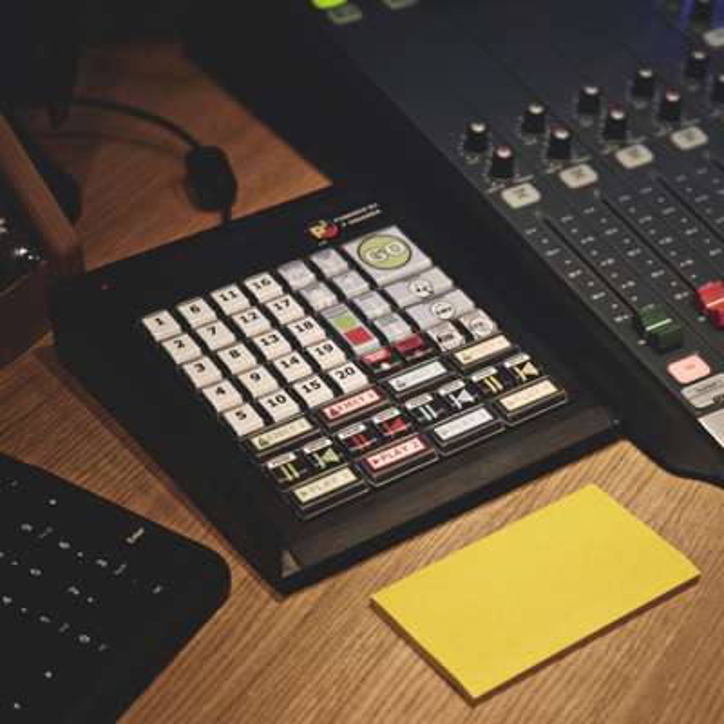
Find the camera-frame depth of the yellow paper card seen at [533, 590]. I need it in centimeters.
Its depth is about 94.9 cm.
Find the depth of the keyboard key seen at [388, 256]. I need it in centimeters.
Its depth is about 106.9 cm.
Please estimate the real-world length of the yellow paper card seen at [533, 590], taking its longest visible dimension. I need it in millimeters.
Roughly 122 mm at its longest.
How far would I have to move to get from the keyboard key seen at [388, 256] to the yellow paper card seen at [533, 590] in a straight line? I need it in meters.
About 0.209 m, straight-line.
